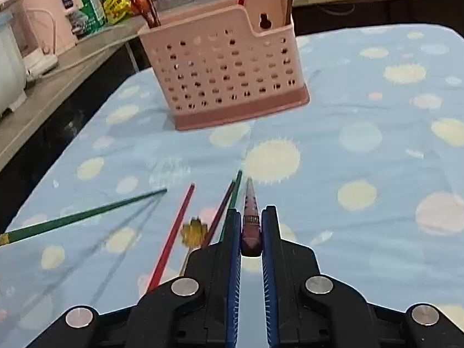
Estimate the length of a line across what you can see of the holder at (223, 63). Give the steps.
Actual size ≈ 18.0 cm
Edge pixels: (156, 77), (296, 44)
Size in the image = sqrt((296 - 156)^2 + (77 - 44)^2) = 144 px
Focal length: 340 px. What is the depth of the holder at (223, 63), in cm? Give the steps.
Distance from the camera = focal length * actual size / size in the image = 340 * 18.0 / 144 = 42.5 cm
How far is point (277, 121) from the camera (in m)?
0.42
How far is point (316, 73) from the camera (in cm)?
50.5
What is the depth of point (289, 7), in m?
0.40
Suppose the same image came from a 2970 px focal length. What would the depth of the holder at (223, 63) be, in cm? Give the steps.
Distance from the camera = focal length * actual size / size in the image = 2970 * 18.0 / 144 = 371.2 cm
